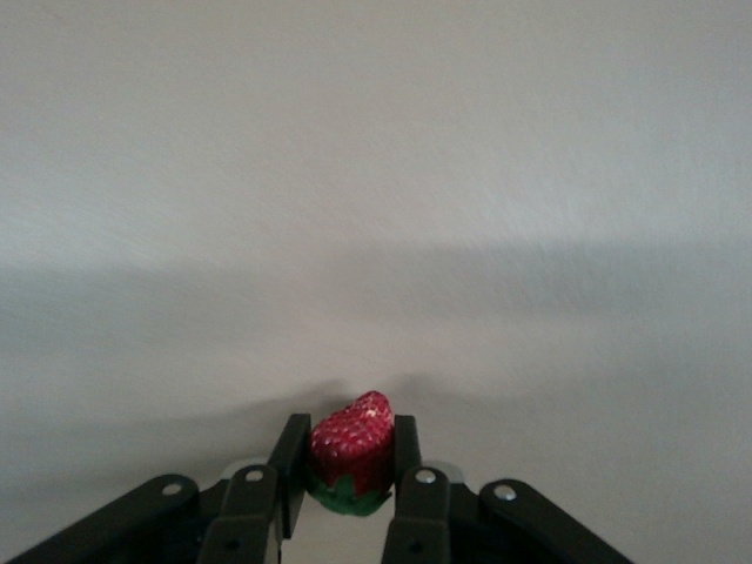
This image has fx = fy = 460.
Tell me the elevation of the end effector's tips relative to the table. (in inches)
Around 0.6 inches

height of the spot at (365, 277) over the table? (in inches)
Around 0.0 inches

